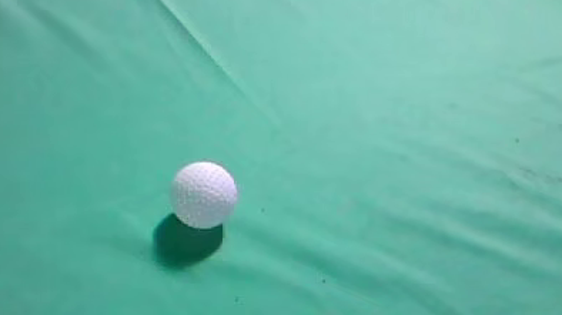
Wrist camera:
Prompt: Would you mind estimating how wide the ball is?
Response: 0.038 m

Prompt: Give me the range from the camera to the ball.
Response: 0.402 m

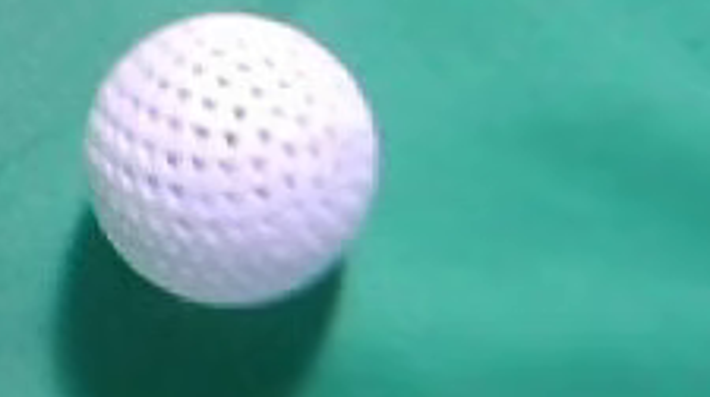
Prompt: Give me the range from the camera to the ball.
Response: 0.200 m

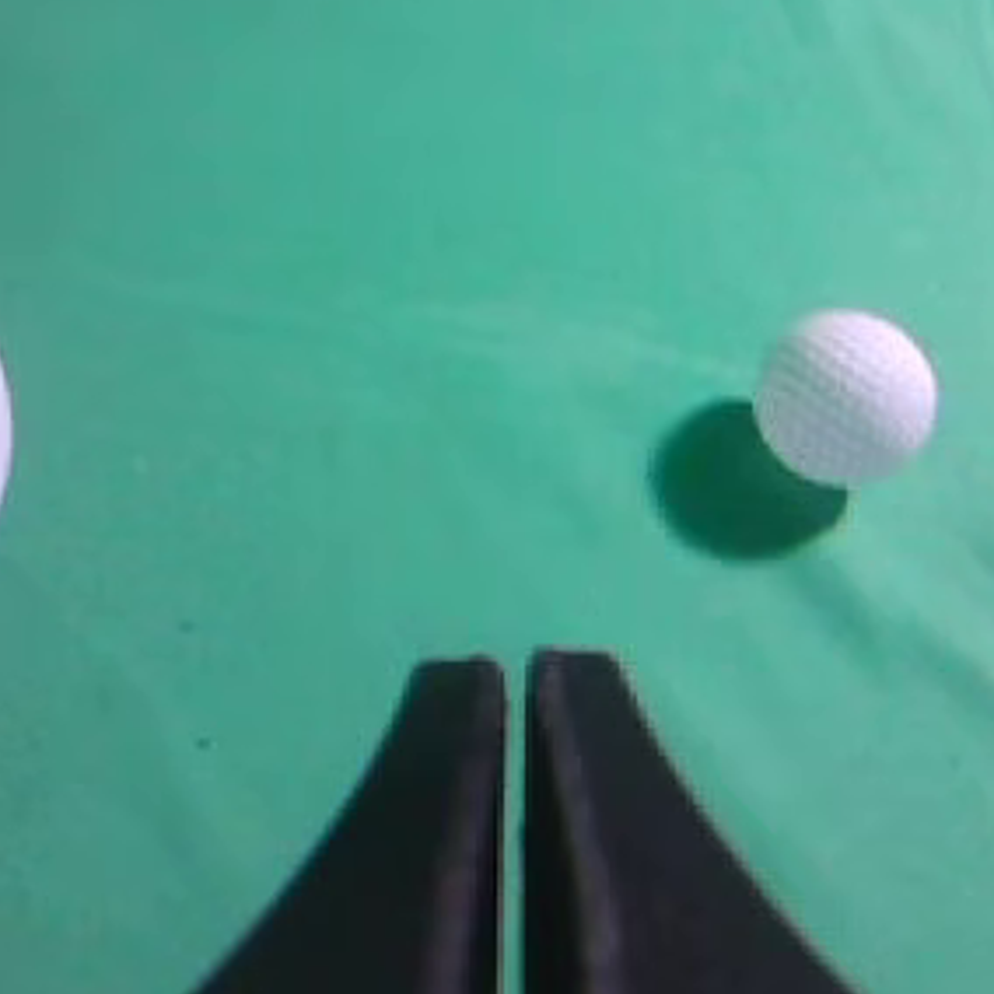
Prompt: Give me the range from the camera to the ball at (852, 393).
Response: 0.377 m

